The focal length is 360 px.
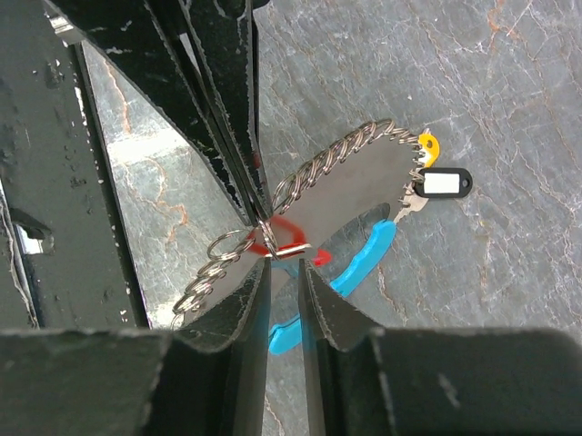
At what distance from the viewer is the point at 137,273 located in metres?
0.241

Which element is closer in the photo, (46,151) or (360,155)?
(360,155)

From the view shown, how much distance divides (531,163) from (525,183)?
0.017 metres

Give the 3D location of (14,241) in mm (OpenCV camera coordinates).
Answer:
(-180, 14, 229)

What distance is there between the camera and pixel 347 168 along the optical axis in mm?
185

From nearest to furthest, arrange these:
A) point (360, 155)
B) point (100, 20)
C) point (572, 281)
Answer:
point (100, 20), point (360, 155), point (572, 281)

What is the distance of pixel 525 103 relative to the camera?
0.881ft

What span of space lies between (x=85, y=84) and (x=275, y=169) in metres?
0.141

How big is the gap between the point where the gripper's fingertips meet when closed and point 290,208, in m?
0.034

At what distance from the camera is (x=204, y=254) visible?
245 mm

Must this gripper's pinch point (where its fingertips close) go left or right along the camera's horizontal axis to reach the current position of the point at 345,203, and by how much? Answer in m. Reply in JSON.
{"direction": "right", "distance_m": 0.033}

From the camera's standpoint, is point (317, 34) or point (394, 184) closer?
point (394, 184)

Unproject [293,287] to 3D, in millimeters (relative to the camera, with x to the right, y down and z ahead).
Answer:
(3, 48, 250)

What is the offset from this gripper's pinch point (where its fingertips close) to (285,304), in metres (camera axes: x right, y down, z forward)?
(-0.001, 0.040, 0.101)

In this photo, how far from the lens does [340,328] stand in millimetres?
80

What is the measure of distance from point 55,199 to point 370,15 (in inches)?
10.03

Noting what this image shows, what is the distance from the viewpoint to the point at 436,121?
262 millimetres

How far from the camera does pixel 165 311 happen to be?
24.2 centimetres

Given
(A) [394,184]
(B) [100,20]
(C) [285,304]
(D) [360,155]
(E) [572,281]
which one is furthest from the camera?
(E) [572,281]

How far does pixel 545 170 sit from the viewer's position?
10.61 inches

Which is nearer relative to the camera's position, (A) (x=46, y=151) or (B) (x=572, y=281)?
(A) (x=46, y=151)

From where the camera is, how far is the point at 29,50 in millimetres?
234

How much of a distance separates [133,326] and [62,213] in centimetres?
9.0

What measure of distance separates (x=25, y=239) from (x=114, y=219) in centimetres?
5.7

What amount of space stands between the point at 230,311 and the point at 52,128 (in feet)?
0.718

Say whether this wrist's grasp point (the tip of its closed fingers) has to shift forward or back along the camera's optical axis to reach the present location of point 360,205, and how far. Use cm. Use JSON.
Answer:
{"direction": "forward", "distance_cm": 6.2}

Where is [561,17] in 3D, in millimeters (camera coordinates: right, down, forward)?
(209, -155, 272)
